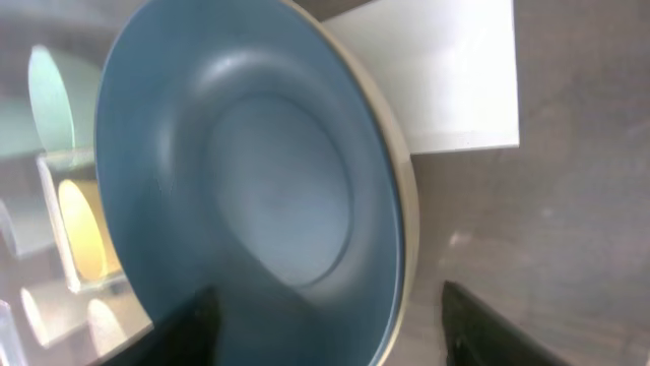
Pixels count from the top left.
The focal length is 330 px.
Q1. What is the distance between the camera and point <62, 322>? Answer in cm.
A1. Approx. 42.2 cm

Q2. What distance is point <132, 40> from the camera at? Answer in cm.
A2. Approx. 17.1 cm

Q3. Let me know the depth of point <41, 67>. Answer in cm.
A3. Approx. 34.3 cm

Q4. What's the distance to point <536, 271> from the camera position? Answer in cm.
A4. Approx. 13.6 cm

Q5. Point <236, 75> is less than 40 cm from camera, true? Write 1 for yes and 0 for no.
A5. 1

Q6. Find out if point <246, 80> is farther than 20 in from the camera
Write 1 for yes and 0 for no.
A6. 0

